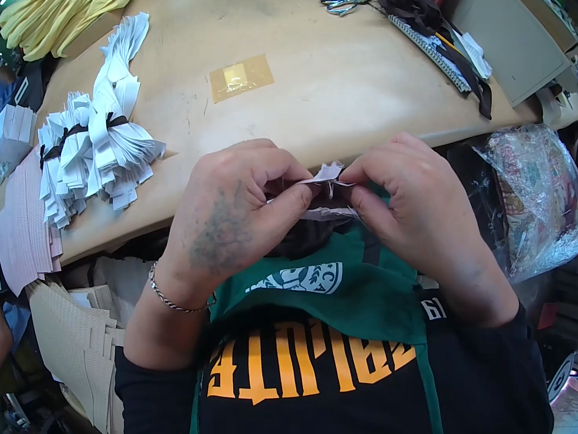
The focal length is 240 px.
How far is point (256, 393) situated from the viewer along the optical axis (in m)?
0.150

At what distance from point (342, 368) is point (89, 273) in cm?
63.1

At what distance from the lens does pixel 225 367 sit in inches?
6.78

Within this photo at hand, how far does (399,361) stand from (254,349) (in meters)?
0.125

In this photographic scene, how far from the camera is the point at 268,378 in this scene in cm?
16.1

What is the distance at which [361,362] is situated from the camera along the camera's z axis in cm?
16.5

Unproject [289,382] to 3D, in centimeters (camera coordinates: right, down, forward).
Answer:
(0.2, 12.9, 15.8)

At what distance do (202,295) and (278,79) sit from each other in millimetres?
340

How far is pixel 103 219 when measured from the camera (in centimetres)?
34.8

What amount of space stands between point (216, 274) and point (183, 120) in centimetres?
32.3

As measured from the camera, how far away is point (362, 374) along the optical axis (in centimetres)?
15.9

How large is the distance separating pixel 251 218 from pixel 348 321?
0.111m

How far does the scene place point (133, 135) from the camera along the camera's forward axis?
0.328 meters

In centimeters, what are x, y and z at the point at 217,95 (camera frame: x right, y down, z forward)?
(-11.3, -20.0, 34.8)

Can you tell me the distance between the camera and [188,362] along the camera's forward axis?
0.599 feet

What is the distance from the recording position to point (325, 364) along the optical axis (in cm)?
17.8

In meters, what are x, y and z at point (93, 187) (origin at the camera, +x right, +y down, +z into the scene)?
(-0.308, -0.050, 0.288)

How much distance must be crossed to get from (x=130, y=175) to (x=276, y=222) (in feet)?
1.110
